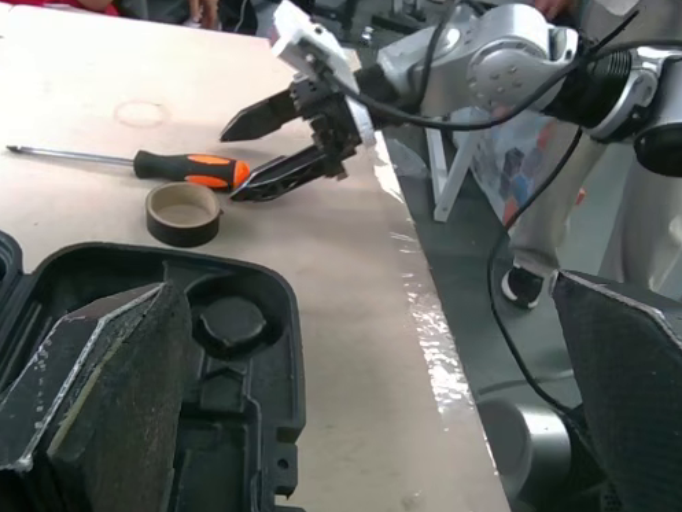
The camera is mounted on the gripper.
camera to point (95, 345) distance pls
Give it in mm. Digits only. 66
Order point (115, 266) and point (78, 81) by distance to the camera: which is closest? point (115, 266)
How far is point (155, 85) from where the picture was taken, in mm? Digits only. 485
camera to point (376, 485) distance pls
Give it in mm. Digits only. 249
What's the depth of point (95, 394) in this frame, in mm? Digits only. 60
